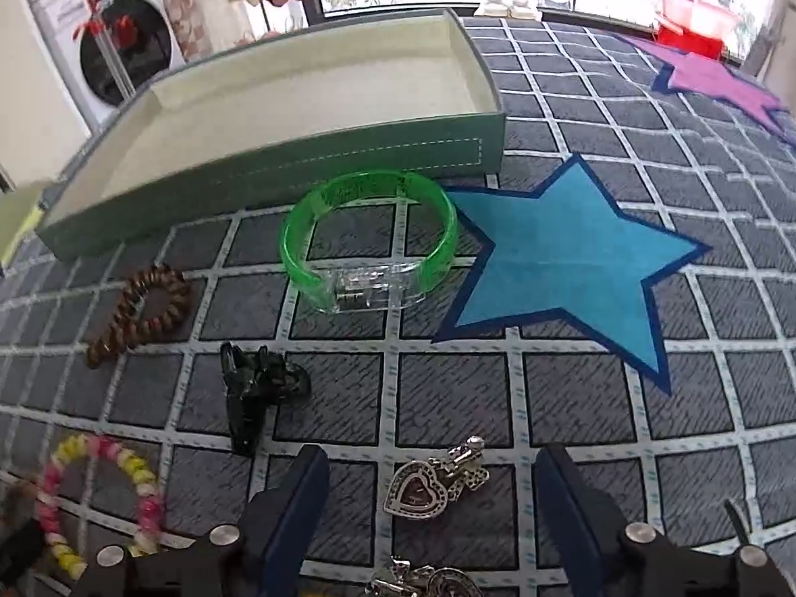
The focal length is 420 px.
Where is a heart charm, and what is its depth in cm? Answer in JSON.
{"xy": [418, 489], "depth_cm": 12.2}
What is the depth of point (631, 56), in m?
0.283
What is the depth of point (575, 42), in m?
0.296
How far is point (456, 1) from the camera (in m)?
1.435
